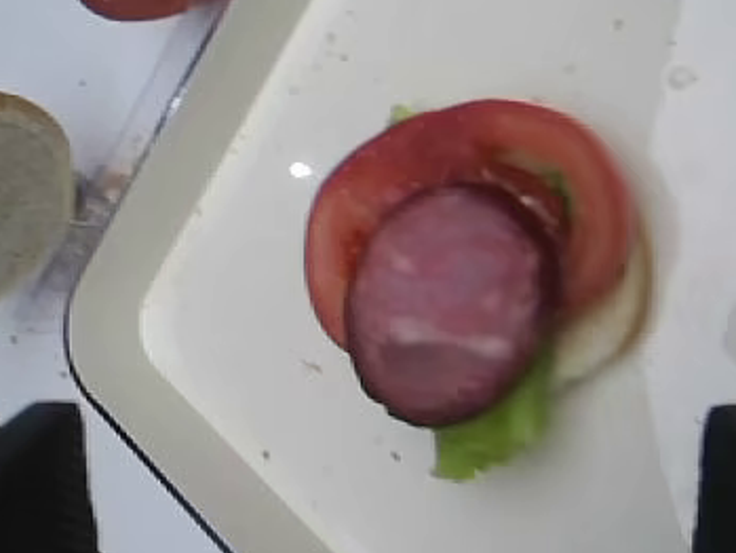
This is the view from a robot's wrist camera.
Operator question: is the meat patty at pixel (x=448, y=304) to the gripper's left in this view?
No.
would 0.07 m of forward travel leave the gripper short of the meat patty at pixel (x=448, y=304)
Yes.
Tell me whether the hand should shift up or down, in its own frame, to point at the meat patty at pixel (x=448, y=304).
To aim directly at the meat patty at pixel (x=448, y=304), the end effector must shift, in its own frame, down.
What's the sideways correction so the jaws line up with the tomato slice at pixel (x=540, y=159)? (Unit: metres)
0.037 m to the right to line up with the tomato slice at pixel (x=540, y=159).
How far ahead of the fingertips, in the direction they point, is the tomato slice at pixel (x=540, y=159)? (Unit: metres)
Roughly 0.144 m ahead of the tips.
